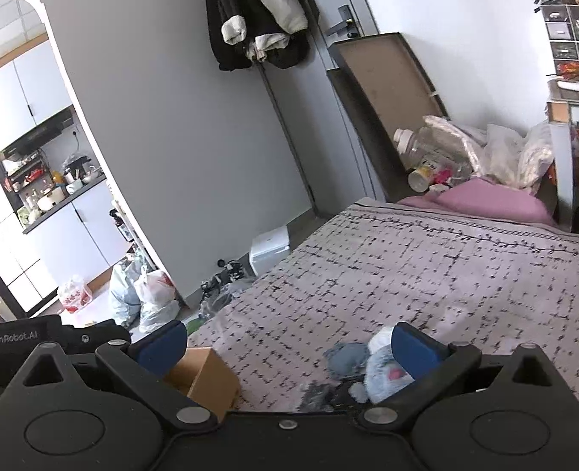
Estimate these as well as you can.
(1) Which of these is closer to the viewer: the spot at x=118, y=141 or the spot at x=543, y=93?
Solution: spot at x=543, y=93
(2) Which of these is closer to the viewer: the spot at x=248, y=274 or the spot at x=96, y=170?
Solution: spot at x=248, y=274
(3) Which of these is closer to the viewer: the spot at x=268, y=32 or the spot at x=521, y=28?
Solution: spot at x=521, y=28
(4) So how far is the spot at x=248, y=274 from the spot at x=118, y=141, in centimeters? Roughly is fine. Number only.
Solution: 85
(5) What's the camera depth reading for the spot at x=277, y=44, in centimeters? Roughly is fine. Number only.
Solution: 111
(6) Compute the norm of the vector from the spot at x=543, y=93 to the spot at x=268, y=32. [centimeters] Roughly is fine. Number only.
Solution: 98
